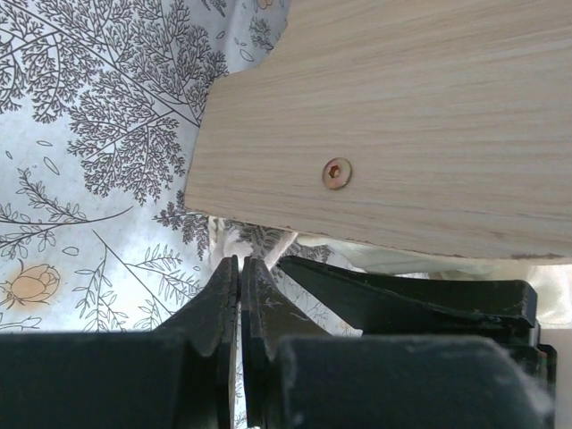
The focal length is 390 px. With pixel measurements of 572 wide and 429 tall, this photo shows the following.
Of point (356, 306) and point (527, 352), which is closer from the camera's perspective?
point (527, 352)

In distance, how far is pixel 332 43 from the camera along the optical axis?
0.151 meters

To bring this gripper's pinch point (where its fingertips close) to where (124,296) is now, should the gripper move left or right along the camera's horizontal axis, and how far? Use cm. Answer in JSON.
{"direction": "left", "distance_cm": 6.6}

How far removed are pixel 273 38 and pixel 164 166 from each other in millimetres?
112

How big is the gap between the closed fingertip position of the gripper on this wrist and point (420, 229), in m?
0.067

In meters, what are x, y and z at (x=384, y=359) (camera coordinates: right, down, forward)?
(0.008, 0.012, 0.033)

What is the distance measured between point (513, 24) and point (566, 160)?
0.135 ft

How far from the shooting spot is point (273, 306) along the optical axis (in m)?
0.093

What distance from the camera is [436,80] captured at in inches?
4.64

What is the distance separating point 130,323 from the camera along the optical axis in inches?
7.56

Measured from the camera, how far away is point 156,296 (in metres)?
0.202

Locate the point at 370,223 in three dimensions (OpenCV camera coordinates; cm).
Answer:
(2.6, 0.3, 12.3)

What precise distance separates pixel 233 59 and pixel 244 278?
15.4 centimetres

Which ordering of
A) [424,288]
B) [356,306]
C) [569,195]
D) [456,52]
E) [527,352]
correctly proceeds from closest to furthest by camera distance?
[569,195], [456,52], [527,352], [424,288], [356,306]

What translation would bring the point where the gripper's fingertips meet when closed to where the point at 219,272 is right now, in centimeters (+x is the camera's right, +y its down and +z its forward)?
(-0.5, -0.2, -2.8)

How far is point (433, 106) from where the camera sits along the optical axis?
0.117 metres

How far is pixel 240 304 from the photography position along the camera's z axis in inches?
3.74

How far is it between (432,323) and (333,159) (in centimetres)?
10.7

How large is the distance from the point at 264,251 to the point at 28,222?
11.8cm

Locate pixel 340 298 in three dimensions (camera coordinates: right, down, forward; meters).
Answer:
(0.029, 0.047, 0.217)

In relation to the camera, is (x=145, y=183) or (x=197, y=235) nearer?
(x=145, y=183)

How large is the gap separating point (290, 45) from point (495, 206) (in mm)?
112

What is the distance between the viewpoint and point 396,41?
130 millimetres

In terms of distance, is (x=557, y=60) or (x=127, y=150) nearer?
(x=557, y=60)

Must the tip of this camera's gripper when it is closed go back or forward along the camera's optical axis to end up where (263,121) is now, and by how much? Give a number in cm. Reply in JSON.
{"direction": "forward", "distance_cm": 2.2}

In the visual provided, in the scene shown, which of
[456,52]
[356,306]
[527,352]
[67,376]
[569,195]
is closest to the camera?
[67,376]

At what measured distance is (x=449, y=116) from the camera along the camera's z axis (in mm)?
113
